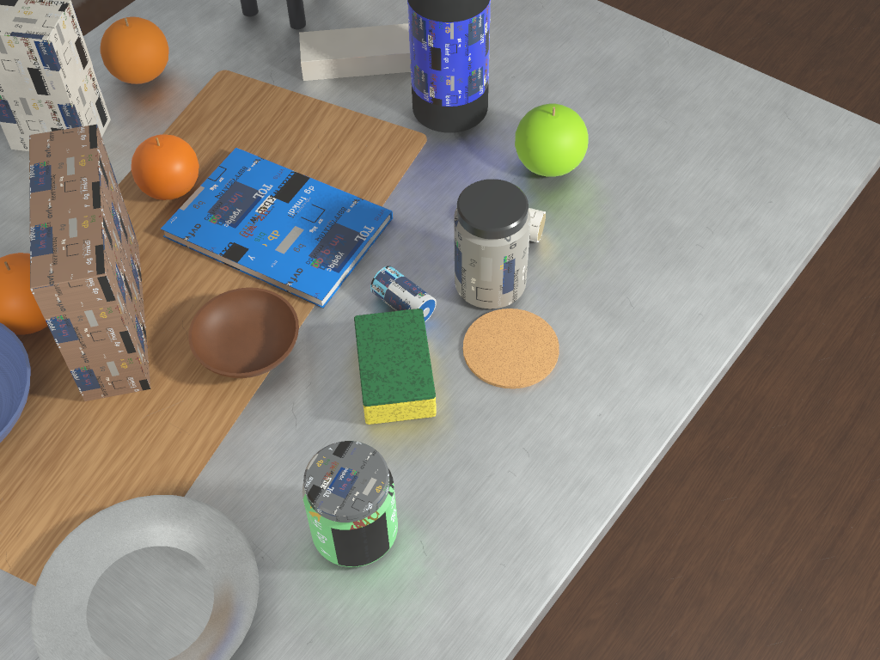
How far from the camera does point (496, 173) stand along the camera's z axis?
4.156ft

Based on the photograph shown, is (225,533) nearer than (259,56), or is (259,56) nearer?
(225,533)

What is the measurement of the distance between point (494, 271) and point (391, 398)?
16.2 centimetres

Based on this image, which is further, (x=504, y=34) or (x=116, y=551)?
(x=504, y=34)

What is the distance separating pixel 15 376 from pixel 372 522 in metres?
0.398

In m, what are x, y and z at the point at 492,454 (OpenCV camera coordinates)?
(0.049, 0.114, 1.052)

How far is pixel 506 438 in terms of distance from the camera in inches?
41.80

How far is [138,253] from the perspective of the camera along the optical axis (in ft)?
3.929

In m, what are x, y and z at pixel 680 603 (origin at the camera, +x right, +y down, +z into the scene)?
(0.360, 0.410, 1.713)

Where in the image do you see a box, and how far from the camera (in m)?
[87,263], 0.969 m

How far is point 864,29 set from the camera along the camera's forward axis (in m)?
2.497

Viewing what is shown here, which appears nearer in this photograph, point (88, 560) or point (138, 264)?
point (88, 560)

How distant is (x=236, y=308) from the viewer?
1143mm

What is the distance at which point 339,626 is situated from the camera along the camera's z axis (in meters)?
0.955

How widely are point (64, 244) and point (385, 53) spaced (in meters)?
0.511

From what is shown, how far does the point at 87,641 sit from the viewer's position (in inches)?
37.16

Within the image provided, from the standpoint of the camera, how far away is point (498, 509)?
1.018 meters

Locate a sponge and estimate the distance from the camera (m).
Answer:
(394, 366), 1.067 m

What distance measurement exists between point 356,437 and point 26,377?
0.313 metres
